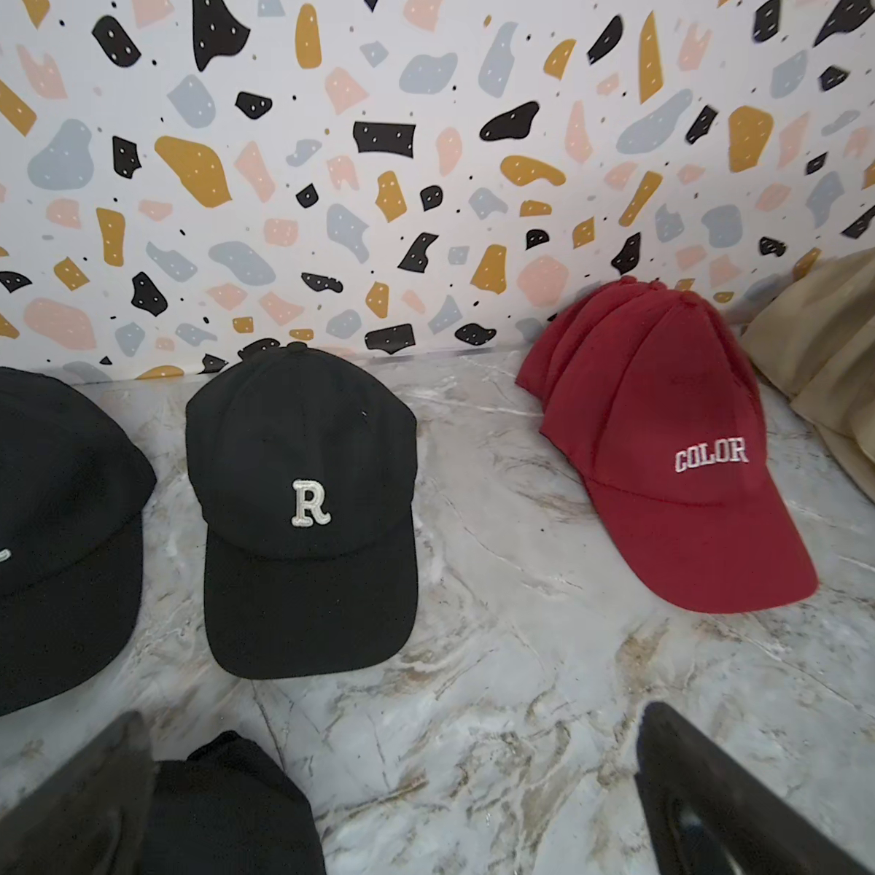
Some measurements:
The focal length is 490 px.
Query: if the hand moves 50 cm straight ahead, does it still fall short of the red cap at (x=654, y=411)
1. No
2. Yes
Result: 1.
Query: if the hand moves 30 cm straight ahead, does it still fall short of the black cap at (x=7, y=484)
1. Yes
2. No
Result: 2.
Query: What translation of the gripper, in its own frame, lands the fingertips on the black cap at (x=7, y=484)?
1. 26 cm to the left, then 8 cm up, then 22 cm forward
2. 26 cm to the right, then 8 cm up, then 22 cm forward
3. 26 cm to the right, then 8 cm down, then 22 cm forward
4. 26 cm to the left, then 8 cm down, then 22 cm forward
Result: 4.
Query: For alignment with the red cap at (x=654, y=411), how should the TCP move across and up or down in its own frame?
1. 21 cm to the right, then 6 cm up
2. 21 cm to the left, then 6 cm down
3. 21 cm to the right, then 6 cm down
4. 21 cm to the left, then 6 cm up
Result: 3.
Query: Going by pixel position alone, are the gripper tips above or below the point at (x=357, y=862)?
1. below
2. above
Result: 2.
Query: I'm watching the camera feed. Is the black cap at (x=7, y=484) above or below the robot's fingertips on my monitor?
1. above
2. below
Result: 1.
